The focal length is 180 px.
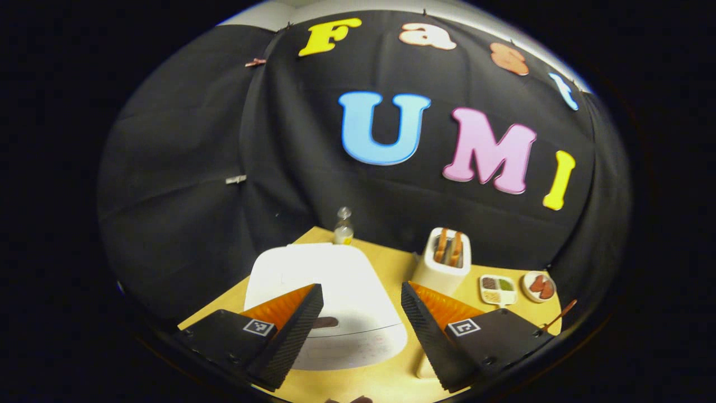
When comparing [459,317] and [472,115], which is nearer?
[459,317]

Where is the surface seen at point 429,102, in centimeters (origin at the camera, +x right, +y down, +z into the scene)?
(23.0, -38.6, 46.3)

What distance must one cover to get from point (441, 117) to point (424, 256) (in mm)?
482

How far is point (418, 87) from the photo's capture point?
45.2 centimetres

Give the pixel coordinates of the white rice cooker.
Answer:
[330,291]

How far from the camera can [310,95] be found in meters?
0.560

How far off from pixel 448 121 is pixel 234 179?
903mm

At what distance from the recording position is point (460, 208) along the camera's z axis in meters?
0.551

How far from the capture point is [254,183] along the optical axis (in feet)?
2.445

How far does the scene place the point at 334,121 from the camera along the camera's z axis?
22.91 inches

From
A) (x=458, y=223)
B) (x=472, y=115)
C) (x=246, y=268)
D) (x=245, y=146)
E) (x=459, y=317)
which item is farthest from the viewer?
(x=246, y=268)

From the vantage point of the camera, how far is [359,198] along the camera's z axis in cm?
65.8

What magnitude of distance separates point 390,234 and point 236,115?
896 millimetres

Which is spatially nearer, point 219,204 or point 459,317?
point 459,317

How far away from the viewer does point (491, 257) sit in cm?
55.0

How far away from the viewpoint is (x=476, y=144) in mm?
461

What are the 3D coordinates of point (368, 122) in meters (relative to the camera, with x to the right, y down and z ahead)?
(0.029, -0.320, 0.551)

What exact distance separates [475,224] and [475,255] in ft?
0.508
